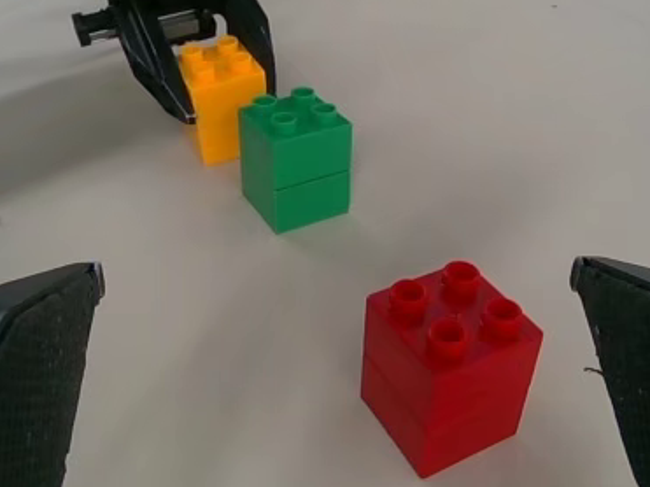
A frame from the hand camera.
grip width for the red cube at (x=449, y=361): 2 inches
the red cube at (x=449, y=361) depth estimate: 7 inches
